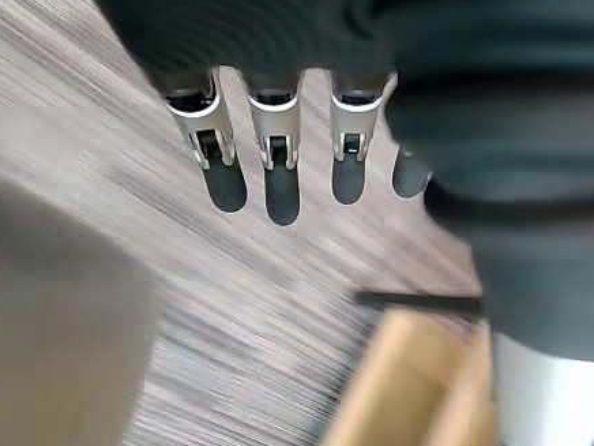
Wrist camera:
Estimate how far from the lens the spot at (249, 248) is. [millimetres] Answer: 601
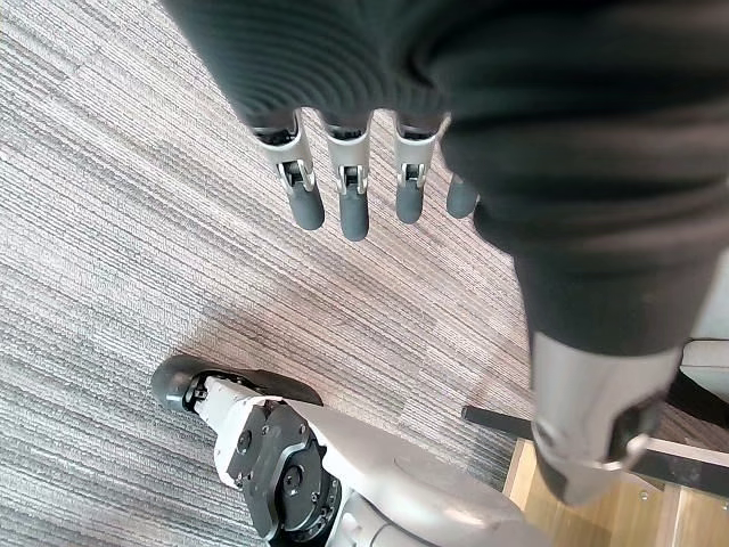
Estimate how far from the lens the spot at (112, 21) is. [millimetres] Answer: 422
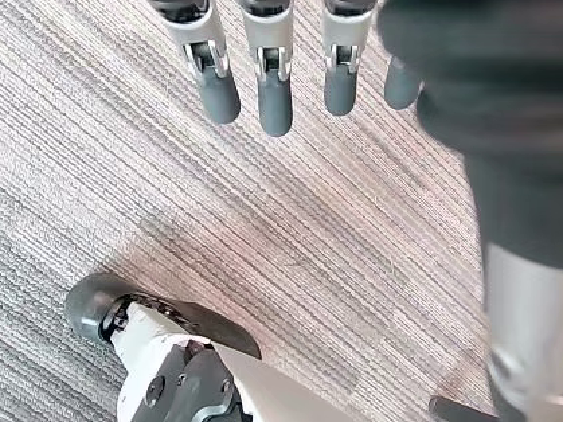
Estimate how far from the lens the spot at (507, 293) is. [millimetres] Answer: 67
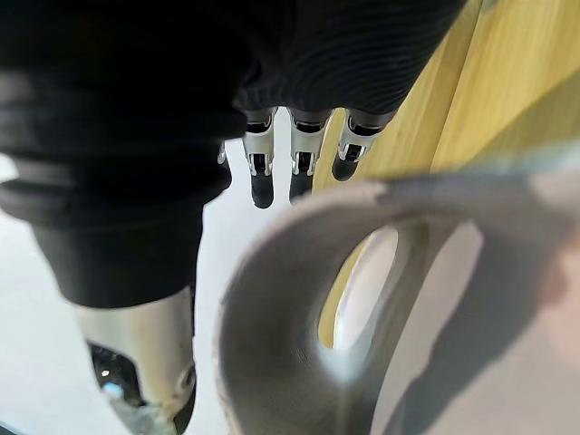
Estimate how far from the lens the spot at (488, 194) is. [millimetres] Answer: 66
